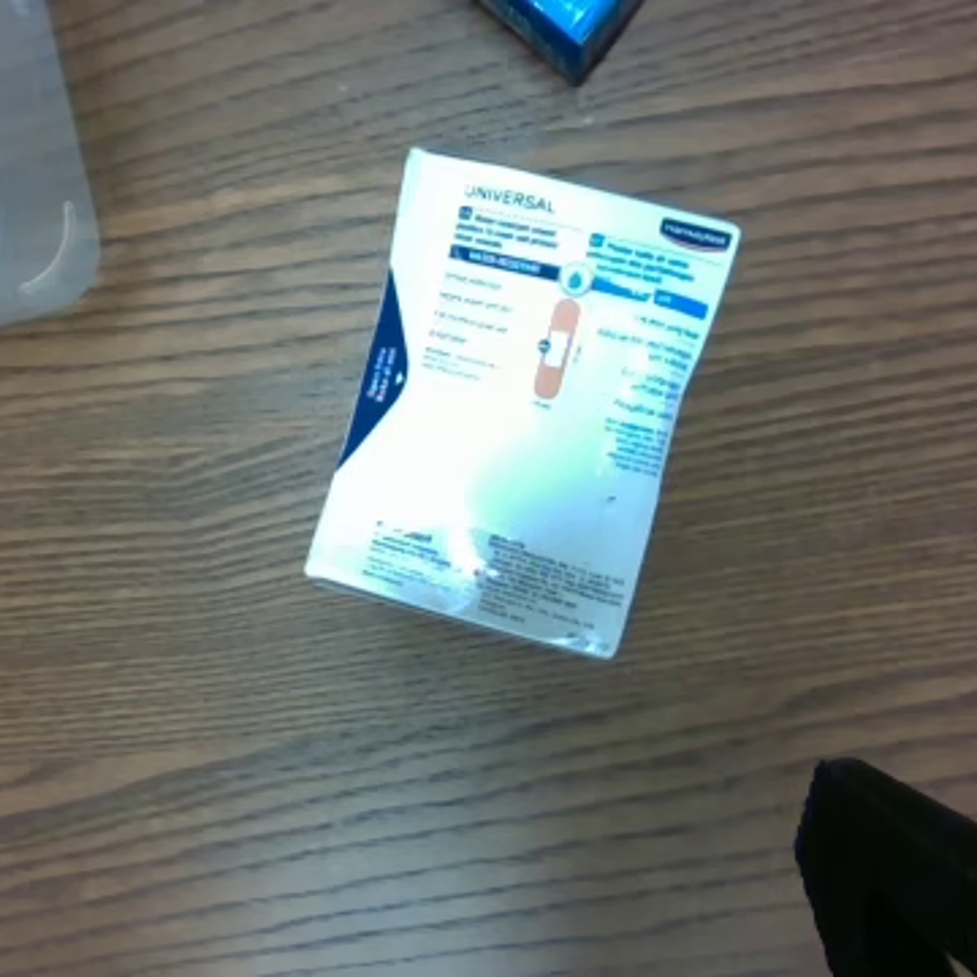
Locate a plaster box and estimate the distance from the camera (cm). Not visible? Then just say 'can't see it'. (527, 408), 21 centimetres
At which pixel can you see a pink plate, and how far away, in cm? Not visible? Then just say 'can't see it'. can't see it
